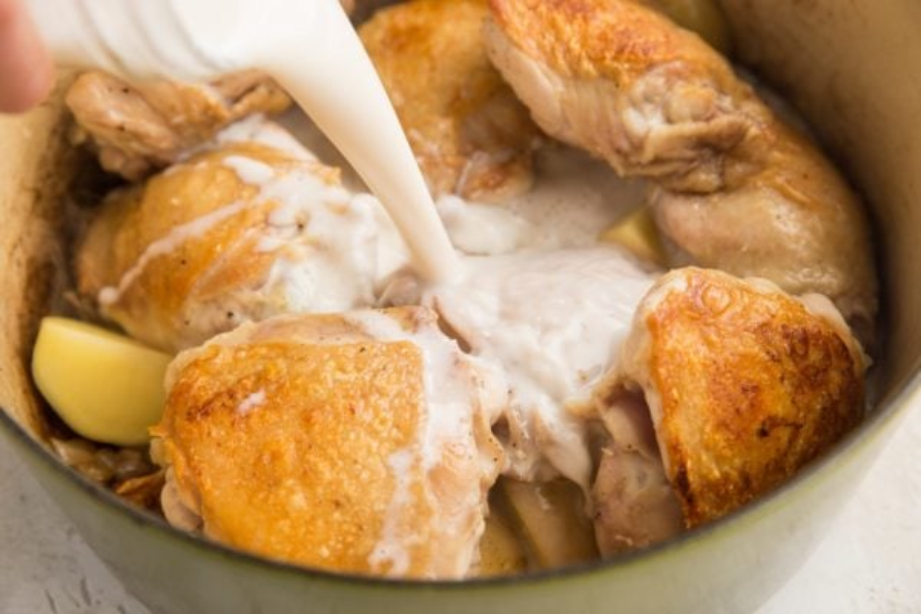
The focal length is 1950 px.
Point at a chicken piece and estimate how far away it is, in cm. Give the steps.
Position in the image: (336, 442)
Edge pixels: (165, 418), (499, 464)
Apparent span = √((499 - 165)² + (464 - 418)²) = 337 px
Physical span ≈ 10.0 cm
Distance from the camera = focal length × physical span / apparent span = 1950 × 10.0 / 337 = 57.9 cm
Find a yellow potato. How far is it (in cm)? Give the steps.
Position in the image: (99, 381)
Edge pixels: (39, 336), (157, 421)
Apparent span = √((157 - 39)² + (421 - 336)²) = 145 px
Physical span ≈ 5.0 cm
Distance from the camera = focal length × physical span / apparent span = 1950 × 5.0 / 145 = 67.2 cm
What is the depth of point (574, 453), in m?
0.616
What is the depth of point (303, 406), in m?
0.583
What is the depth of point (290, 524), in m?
0.564
